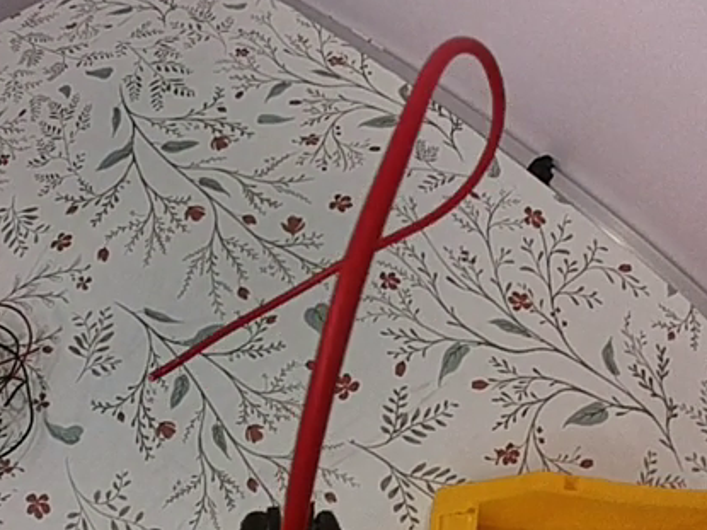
1. Please report the distance between the lens and pixel [331, 481].
A. 17.9 inches
B. 37.7 inches
C. 12.3 inches
D. 26.0 inches
C.
2. I want to know how far pixel [331, 481] is from pixel [590, 293].
A. 3.0 inches
B. 14.5 inches
C. 5.1 inches
D. 8.6 inches
D.
3. Relative to the camera, is pixel [498, 462] farther off than pixel [660, 166]?
A. No
B. Yes
A.
4. Depth to pixel [387, 94], please.
A. 8.6 inches
B. 5.7 inches
C. 13.0 inches
D. 19.5 inches
D.
5. Between pixel [460, 420] and pixel [387, 94], how far is it?
A. 23.4 inches
B. 11.5 inches
B.
6. quick q: pixel [198, 178] under 8.4 inches from the cam?
A. No
B. Yes
A.
7. Where along the depth axis is pixel [590, 293], counting from the camera?
A. 31.9 inches
B. 15.3 inches
B.
8. What is the distance between the camera and pixel [460, 420]?
A. 26.6 inches
B. 106.8 inches
C. 53.3 inches
D. 13.3 inches
D.
